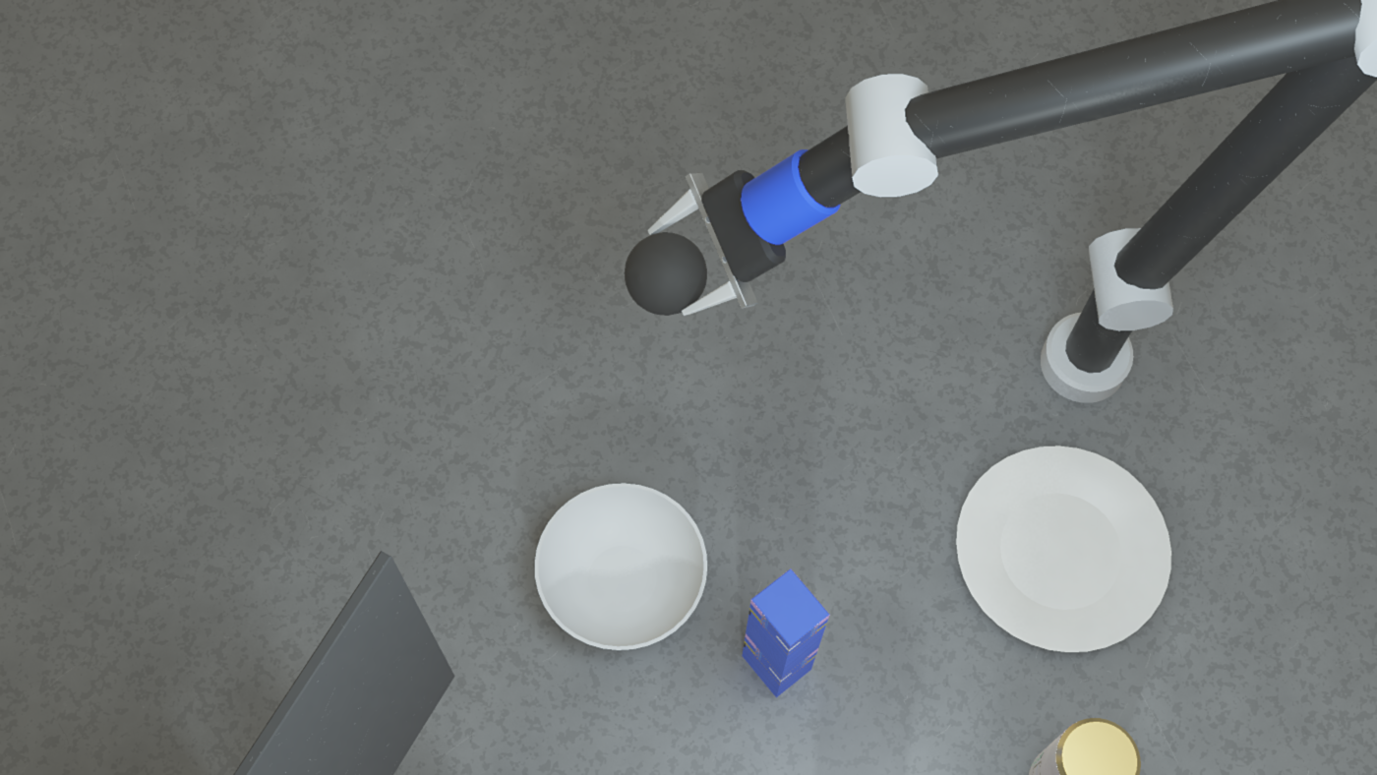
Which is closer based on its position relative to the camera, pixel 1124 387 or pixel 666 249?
pixel 666 249

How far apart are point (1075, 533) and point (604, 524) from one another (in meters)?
0.419

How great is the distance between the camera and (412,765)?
144.9cm

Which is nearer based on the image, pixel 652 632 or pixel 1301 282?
pixel 652 632

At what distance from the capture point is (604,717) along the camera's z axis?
146.6 centimetres

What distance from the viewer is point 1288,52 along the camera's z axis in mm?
1084

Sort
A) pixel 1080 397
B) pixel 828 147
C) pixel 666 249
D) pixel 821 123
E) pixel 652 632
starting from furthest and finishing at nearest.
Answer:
1. pixel 821 123
2. pixel 1080 397
3. pixel 652 632
4. pixel 666 249
5. pixel 828 147

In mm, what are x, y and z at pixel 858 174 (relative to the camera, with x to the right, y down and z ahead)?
(119, -150, 1207)

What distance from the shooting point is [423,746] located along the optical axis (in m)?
1.455

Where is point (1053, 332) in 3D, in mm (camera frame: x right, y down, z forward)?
(334, -50, 1568)

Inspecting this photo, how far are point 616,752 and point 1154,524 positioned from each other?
0.514 m

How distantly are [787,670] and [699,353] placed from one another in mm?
339

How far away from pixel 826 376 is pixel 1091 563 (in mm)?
290

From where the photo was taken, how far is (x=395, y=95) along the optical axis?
1.696 metres

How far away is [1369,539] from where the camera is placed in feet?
5.026

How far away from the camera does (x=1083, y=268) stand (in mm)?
1631

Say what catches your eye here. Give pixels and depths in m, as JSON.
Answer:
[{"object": "box", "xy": [784, 632], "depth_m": 1.304}, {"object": "ball", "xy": [665, 273], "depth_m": 1.343}]

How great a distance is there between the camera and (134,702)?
1467 mm
